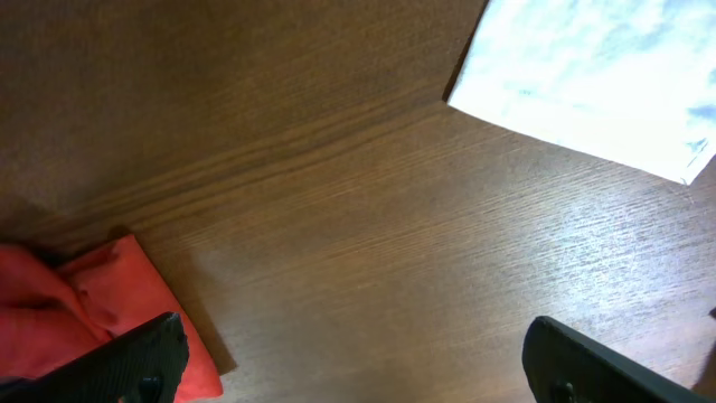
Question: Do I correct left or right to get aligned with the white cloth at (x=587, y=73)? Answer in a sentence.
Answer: To line up with the white cloth at (x=587, y=73), the gripper must shift right.

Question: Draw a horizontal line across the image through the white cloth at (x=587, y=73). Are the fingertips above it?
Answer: No.

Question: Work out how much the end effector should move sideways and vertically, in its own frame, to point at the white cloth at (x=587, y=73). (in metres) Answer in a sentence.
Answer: To center the white cloth at (x=587, y=73) on the tool axis, the gripper moves 0.147 m to the right and 0.050 m up.

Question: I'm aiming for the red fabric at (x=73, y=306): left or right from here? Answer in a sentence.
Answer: To reach the red fabric at (x=73, y=306), the hand has to go left.

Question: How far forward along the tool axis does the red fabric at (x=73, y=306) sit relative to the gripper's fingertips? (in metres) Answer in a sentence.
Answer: Looking down the gripper's axis, the fingertips are behind the red fabric at (x=73, y=306) by 0.136 m.

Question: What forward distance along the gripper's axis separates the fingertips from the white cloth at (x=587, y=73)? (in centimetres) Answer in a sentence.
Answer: Measured along the approach axis, the fingertips are short of the white cloth at (x=587, y=73) by 17.1 cm.

